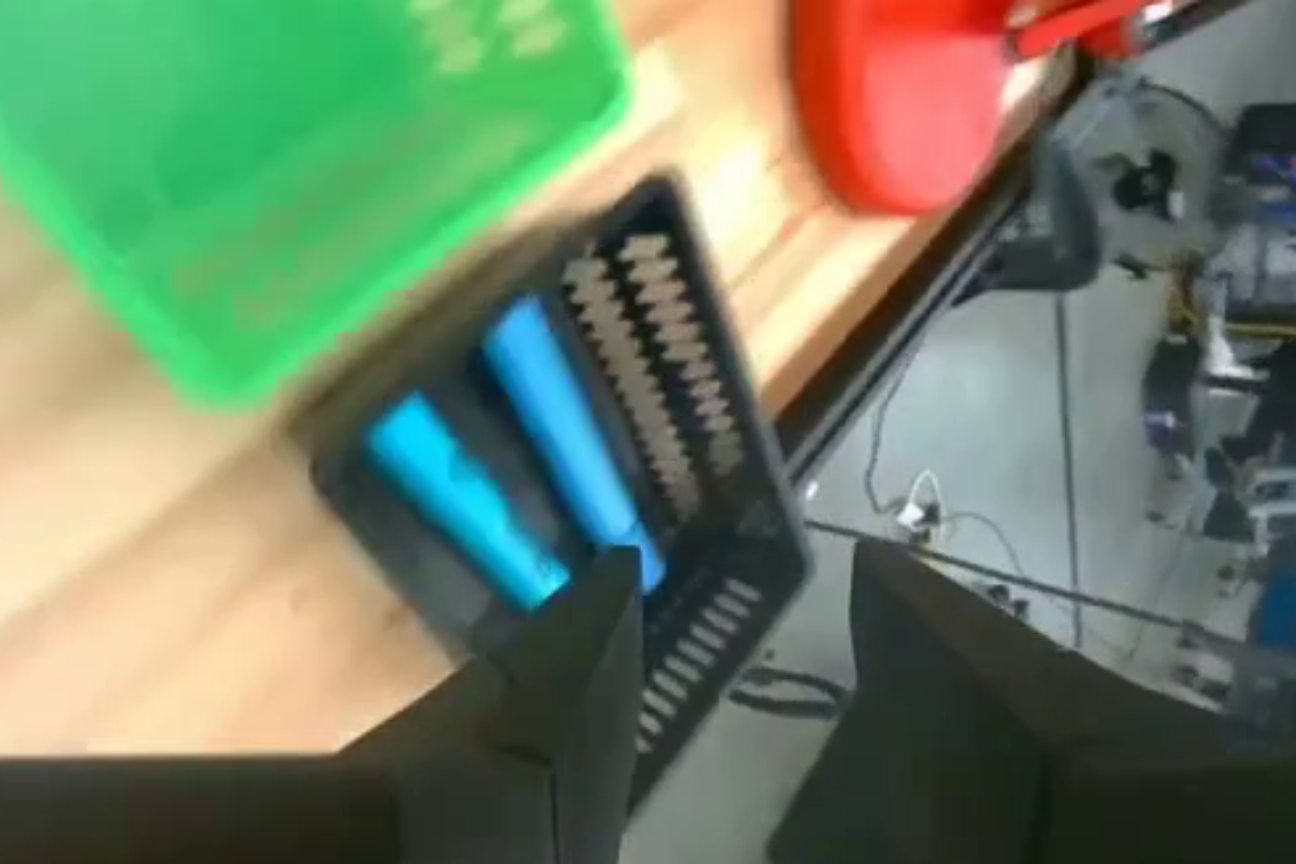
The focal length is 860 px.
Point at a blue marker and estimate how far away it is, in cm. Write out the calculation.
Pixel: (422, 457)
Edge pixels: (440, 528), (495, 482)
Size in pixels = sqrt((495 - 440)**2 + (528 - 482)**2) = 72 px
Actual size ~ 1.9 cm
Distance = focal length * actual size / size in pixels = 860 * 1.9 / 72 = 22.7 cm
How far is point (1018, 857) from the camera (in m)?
0.07
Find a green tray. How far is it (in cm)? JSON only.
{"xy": [264, 119], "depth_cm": 18.7}
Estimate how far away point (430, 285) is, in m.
0.22
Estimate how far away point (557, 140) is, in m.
0.18
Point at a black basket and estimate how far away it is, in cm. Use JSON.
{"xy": [628, 291], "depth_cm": 24.1}
